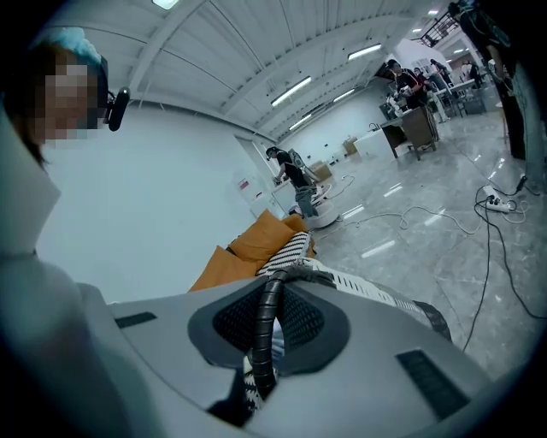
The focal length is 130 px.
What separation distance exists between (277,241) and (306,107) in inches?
238.06

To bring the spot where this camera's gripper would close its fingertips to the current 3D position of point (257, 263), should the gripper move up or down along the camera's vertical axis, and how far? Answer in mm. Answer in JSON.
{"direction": "down", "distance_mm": 331}

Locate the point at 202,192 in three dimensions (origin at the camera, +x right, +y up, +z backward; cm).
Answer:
(-76.7, 24.1, -123.8)

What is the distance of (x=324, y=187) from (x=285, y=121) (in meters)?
5.05

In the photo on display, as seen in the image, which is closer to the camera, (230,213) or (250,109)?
(230,213)

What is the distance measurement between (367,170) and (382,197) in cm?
141.0

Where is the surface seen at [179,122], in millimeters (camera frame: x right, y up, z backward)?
(-1359, 1312, -1355)

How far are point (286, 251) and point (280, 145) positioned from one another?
6015mm

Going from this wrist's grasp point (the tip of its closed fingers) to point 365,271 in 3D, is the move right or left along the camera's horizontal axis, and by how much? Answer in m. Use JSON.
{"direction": "right", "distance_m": 0.652}

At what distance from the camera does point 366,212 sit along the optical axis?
135.0 cm

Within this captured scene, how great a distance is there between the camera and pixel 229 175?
5.813 feet

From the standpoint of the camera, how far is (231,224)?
136.3cm

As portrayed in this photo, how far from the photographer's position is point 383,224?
1013mm

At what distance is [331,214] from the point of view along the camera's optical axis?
1552 mm

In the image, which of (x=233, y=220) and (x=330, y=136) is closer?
(x=233, y=220)

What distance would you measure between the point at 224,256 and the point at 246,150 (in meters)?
3.25

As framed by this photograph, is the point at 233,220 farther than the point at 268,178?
No

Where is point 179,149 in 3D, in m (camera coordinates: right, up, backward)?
(-1.105, 0.760, -1.201)

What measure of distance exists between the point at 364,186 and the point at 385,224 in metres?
1.17

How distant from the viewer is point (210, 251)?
3.337 ft

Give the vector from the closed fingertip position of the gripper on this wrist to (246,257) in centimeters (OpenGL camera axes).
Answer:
(-22.9, -29.6, -90.7)

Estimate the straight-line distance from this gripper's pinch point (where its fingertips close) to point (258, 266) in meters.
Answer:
0.93

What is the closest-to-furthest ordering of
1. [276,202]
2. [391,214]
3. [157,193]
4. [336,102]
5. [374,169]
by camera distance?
1. [157,193]
2. [391,214]
3. [276,202]
4. [374,169]
5. [336,102]

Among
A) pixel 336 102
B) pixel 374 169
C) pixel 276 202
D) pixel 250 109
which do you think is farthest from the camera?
pixel 336 102

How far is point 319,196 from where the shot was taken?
1.46 meters

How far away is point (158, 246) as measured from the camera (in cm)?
68.8

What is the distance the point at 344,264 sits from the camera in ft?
3.18
